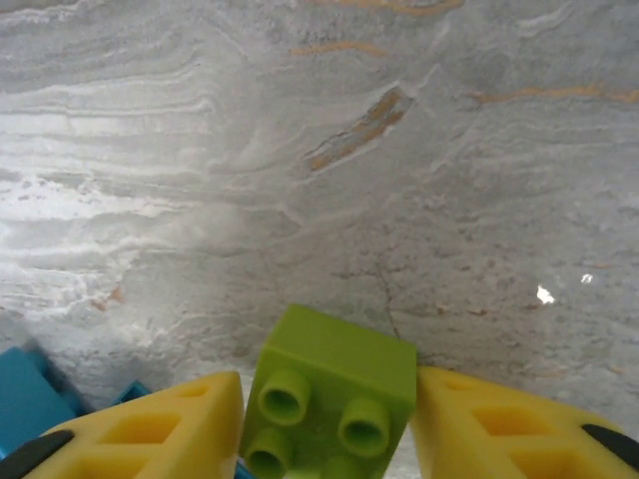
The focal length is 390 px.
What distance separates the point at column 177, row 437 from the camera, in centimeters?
6.2
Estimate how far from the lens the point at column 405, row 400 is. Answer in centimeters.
7.2
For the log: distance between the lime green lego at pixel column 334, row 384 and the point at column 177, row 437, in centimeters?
2.9
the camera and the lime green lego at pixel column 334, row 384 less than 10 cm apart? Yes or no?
yes
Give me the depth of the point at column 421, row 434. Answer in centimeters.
8.8
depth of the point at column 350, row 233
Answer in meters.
0.085
